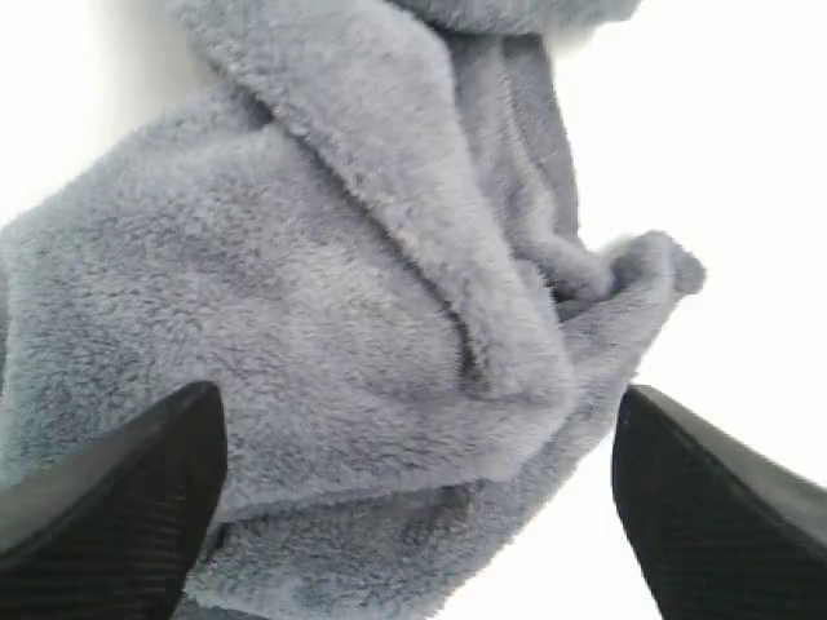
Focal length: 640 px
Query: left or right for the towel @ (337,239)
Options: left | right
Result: left
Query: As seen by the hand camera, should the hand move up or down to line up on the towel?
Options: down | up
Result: up
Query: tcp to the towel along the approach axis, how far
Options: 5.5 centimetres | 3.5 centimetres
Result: 5.5 centimetres
